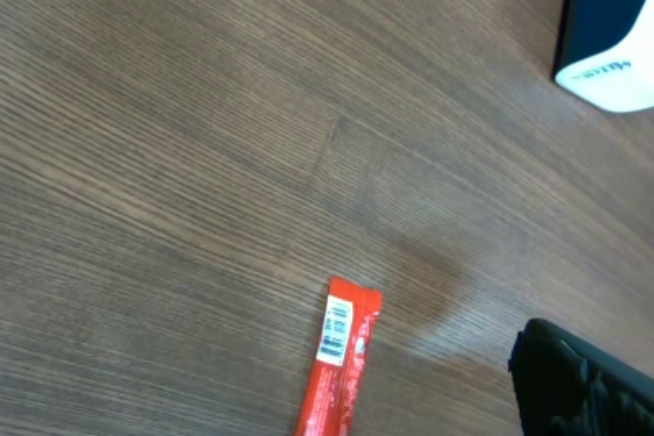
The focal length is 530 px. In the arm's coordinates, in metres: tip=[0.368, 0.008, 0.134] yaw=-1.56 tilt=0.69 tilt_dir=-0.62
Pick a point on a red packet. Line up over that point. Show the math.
Red packet: at (354, 302)
Where the gripper would land: (97, 266)
Offset right in the picture ≈ 0.135 m
Offset up in the picture ≈ -0.024 m
Picture right, in the arm's axes = (cos(yaw), sin(yaw)) = (cos(-1.56), sin(-1.56)) = (0.011, -1.000)
Picture up, in the arm's axes = (-sin(yaw), cos(yaw)) = (1.000, 0.011)
Move = offset right × picture right + offset up × picture up = 0.135 × (0.011, -1.000) + (-0.024) × (1.000, 0.011) = (-0.023, -0.135) m
New position = tip + move = (0.368, 0.008) + (-0.023, -0.135) = (0.345, -0.127) m
Distance to move = √((-0.023)² + (-0.135)²) = 0.137 m
Lined up before the move (within 0.02 m)? 0.137 ≥ 0.02, so no
